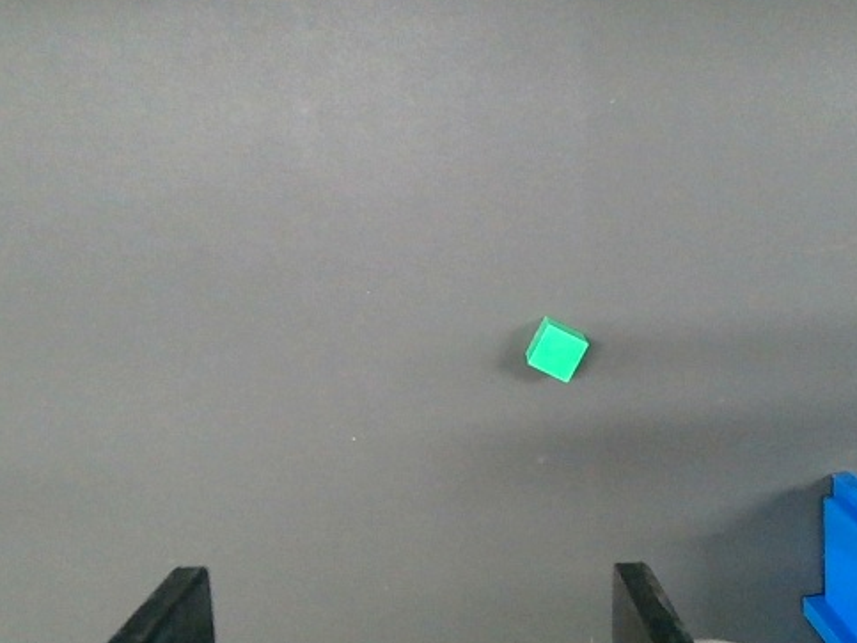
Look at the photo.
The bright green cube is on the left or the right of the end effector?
The answer is right.
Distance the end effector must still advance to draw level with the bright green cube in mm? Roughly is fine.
Estimated 364 mm.
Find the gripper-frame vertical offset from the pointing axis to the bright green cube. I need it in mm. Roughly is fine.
30 mm up in the wrist view.
